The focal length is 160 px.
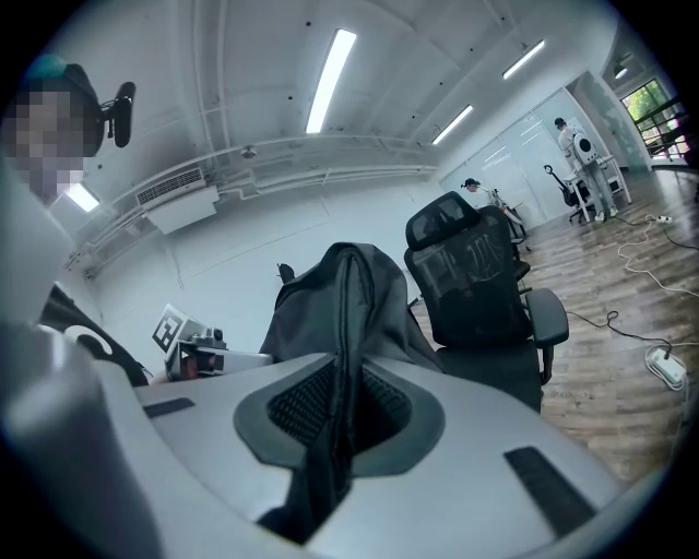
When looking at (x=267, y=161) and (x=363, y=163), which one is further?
(x=363, y=163)

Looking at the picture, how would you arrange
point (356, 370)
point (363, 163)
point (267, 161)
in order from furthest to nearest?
point (363, 163) > point (267, 161) > point (356, 370)

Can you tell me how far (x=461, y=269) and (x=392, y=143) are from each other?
4.35 metres

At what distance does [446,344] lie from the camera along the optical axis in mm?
790

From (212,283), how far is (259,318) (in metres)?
0.87

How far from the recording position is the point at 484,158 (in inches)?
118.36

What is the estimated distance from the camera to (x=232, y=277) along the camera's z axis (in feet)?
6.90

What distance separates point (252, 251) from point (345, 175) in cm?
208.1

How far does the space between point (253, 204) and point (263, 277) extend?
4.214ft

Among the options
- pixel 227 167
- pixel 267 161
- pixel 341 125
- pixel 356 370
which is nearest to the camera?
pixel 356 370

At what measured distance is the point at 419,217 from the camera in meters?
0.76

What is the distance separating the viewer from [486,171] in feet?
10.27

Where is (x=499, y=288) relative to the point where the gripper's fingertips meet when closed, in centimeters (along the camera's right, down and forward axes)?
(63.2, 0.3, 44.5)

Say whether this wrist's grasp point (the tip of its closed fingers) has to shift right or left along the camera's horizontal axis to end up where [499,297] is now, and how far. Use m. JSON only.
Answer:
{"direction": "right", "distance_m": 0.640}

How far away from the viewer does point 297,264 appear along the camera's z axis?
8.213ft

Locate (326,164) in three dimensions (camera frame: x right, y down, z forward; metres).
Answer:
(-0.458, -2.142, 2.827)

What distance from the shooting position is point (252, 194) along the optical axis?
211.6 centimetres

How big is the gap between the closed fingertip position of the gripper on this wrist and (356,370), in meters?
0.02

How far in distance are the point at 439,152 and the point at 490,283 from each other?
17.208ft

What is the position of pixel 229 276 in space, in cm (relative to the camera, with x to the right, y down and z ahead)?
(-173.7, 2.1, 209.7)

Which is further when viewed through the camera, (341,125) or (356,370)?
(341,125)

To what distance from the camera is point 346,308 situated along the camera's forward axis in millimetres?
108

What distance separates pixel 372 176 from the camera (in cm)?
317.5

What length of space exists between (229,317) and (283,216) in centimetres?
177.8

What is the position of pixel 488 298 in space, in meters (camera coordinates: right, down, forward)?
(0.606, 0.102, 0.595)

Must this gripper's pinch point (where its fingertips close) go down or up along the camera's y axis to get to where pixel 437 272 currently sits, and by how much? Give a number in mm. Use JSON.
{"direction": "up", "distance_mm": 68}

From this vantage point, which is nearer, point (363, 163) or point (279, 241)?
point (279, 241)
